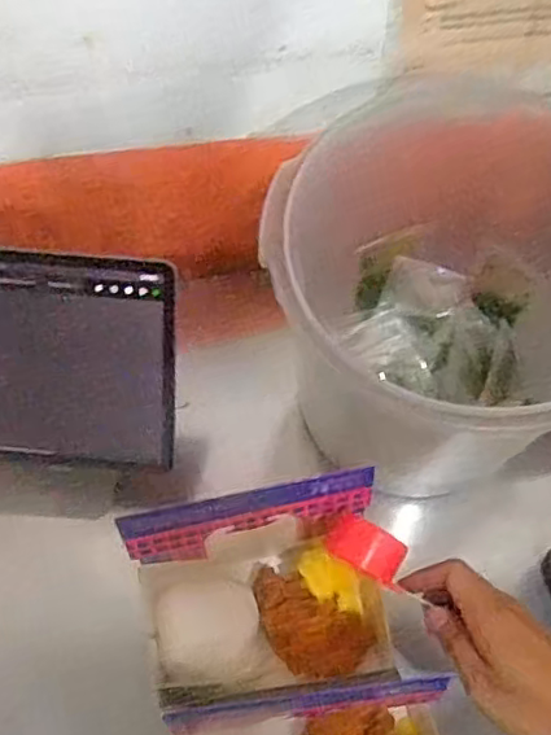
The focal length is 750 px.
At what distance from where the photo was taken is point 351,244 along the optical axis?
2.212ft

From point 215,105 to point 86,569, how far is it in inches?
14.87

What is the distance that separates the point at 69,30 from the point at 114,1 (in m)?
0.04

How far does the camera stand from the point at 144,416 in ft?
1.87

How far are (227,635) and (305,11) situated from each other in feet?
1.47

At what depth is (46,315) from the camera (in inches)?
22.12

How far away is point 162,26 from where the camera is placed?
1.742ft

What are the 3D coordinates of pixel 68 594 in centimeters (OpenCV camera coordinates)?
(-17.2, 18.8, 60.0)

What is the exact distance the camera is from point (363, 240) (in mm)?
674

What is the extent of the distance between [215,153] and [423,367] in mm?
246

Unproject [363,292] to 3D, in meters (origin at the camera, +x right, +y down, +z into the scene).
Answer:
(0.078, -0.064, 0.684)

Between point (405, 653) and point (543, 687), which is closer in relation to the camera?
point (543, 687)

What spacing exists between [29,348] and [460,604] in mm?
361

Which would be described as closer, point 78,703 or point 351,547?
point 351,547

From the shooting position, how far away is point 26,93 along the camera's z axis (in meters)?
0.55

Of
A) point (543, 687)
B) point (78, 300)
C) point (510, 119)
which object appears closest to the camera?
point (543, 687)

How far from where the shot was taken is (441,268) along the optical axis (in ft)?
2.21

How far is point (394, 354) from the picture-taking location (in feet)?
2.10

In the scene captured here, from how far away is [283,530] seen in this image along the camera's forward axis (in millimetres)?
629

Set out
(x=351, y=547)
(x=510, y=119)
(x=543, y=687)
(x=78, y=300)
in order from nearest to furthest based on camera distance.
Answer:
(x=543, y=687), (x=351, y=547), (x=78, y=300), (x=510, y=119)

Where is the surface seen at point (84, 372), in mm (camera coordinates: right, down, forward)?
(-144, 5, 569)

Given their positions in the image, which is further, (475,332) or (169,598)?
(475,332)

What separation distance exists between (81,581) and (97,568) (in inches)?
0.70
